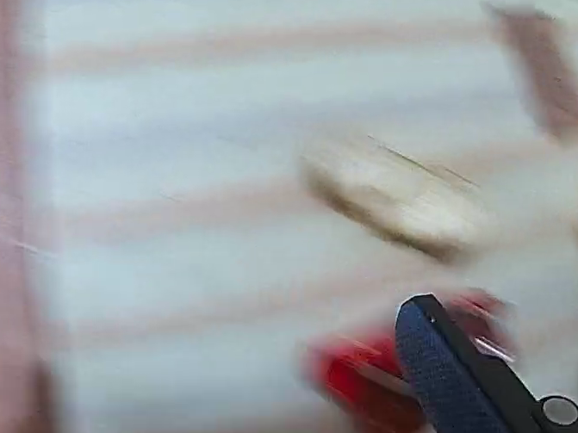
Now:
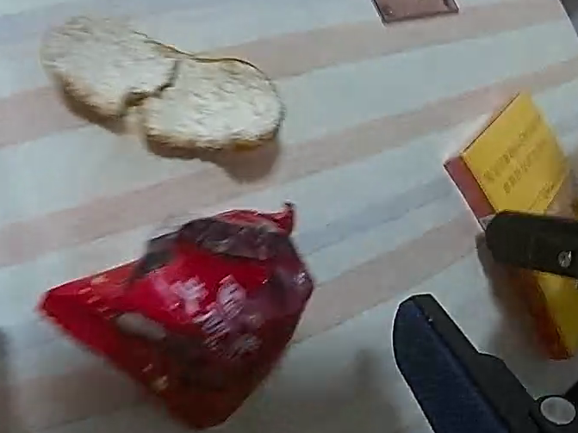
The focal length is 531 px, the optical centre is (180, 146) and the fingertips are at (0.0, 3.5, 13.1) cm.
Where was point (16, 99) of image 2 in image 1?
[277, 185]
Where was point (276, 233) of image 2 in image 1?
[474, 311]
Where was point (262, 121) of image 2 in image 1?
[466, 223]
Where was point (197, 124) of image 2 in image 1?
[422, 221]
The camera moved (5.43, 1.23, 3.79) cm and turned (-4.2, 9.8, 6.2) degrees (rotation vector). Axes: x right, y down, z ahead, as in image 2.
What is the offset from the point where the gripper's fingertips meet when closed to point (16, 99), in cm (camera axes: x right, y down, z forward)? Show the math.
Same point in image 1: (277, 185)
Lens distortion: small
Corrected for the turn = (277, 185) rotated by (4.2, -9.8, -6.2) degrees = (187, 140)
Parallax in x = 187 - 16 = 171 px
Pixels from centre = 187 - 180 = 7 px
Depth = (focal length * move right - pixels from centre * move ahead) / parallax = (531 * 5.43 - 7 * 3.79) / 171 = (2883.33 - 26.53) / 171 = 2856.8 / 171 = 16.7 cm
Right of the camera ≈ -5.3 cm
Down from the camera ≈ -1.6 cm
From the fingertips = (right, down, depth) - fingertips = (-5.3, -1.6, 16.7) - (0.0, 3.5, 13.1) = (-5.3, -5.1, 3.6) cm
Is that point where the fingertips would close? no
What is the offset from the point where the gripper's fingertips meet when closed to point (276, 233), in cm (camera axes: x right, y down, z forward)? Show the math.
Same point in image 1: (474, 311)
Lens distortion: too large to triangulate
Depth by eye ≈ 14.0 cm
Right of the camera = (x - centre x) * depth / focal length = (276 - 180) * 14.0 / 531 = 2.5 cm
Down from the camera = (y - centre y) * depth / focal length = (233 - 146) * 14.0 / 531 = 2.3 cm
From the fingertips = (right, down, depth) - fingertips = (2.5, 2.3, 14.0) - (0.0, 3.5, 13.1) = (2.5, -1.2, 0.9) cm
Is that point where the fingertips would close? maybe
